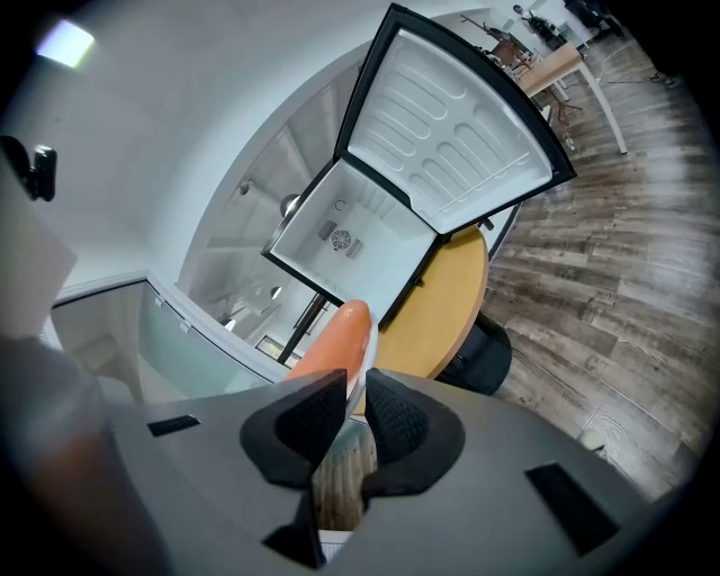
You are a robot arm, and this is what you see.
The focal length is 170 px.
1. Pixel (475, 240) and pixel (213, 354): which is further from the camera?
Pixel (213, 354)
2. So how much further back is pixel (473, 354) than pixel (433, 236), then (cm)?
About 34.3 cm
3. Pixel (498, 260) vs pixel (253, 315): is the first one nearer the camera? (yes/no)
Yes
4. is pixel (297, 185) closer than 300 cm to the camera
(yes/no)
No
